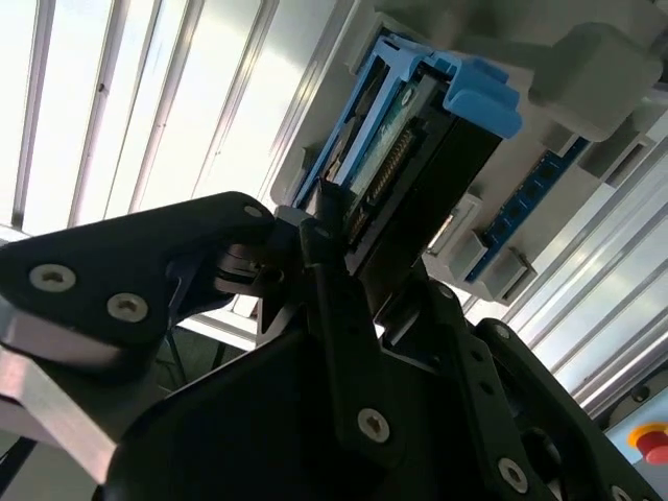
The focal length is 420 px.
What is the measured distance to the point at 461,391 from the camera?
0.270ft

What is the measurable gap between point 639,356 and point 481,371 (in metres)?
0.40

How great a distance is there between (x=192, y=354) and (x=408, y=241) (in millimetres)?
1530

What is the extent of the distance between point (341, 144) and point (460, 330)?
0.12 metres

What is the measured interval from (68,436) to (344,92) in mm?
247

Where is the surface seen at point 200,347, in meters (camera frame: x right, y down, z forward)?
(-0.468, 0.351, 1.475)

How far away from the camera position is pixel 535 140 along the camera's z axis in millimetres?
278

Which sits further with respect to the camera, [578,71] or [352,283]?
[578,71]

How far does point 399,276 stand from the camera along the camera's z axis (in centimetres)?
11.6

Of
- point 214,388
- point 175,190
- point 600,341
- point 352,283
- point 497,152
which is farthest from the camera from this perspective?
point 600,341

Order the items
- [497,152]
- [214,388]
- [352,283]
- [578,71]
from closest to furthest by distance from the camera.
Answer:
[214,388]
[352,283]
[578,71]
[497,152]

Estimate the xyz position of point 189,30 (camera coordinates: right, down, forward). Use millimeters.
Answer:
(-88, -135, 254)

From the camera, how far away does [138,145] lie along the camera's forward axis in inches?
11.46

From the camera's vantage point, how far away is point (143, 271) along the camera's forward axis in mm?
76

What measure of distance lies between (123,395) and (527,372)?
0.304 feet

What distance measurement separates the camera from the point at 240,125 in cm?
28.3

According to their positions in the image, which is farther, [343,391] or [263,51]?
[263,51]

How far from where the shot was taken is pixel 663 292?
1.143ft

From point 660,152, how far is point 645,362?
214mm

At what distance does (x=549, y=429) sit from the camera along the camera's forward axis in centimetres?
9.5

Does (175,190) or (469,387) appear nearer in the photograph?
(469,387)

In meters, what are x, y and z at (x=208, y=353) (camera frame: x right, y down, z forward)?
(-0.446, 0.378, 1.491)

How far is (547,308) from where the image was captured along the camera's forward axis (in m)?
0.36
